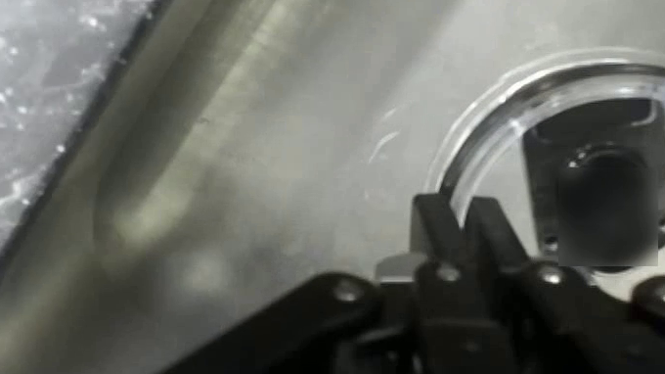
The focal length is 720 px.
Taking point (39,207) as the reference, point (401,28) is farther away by 11.8 cm.
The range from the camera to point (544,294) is 12.3 cm.
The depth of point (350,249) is 31.6 cm.
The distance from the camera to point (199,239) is 31.1 cm.
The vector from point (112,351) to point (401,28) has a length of 16.5 cm.
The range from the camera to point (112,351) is 25.8 cm.
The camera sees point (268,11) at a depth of 28.5 cm.
